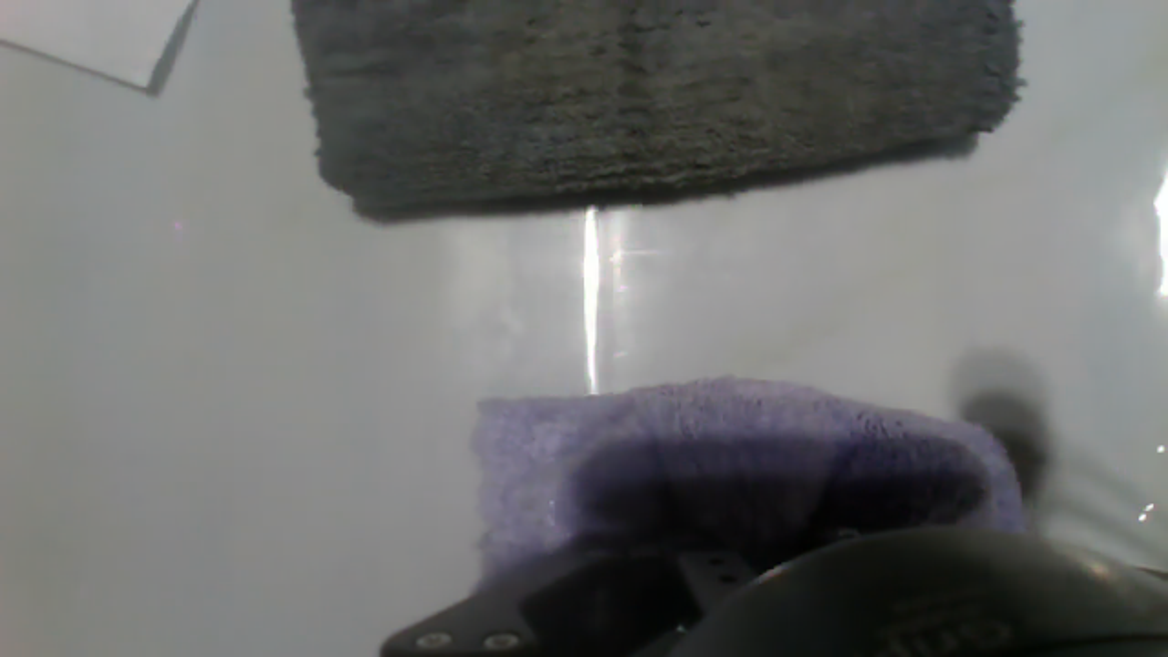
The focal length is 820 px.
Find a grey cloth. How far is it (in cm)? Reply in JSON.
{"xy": [493, 99], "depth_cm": 21.7}
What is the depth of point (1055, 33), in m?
0.255
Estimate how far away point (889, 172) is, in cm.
25.4
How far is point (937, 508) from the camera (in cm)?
15.5
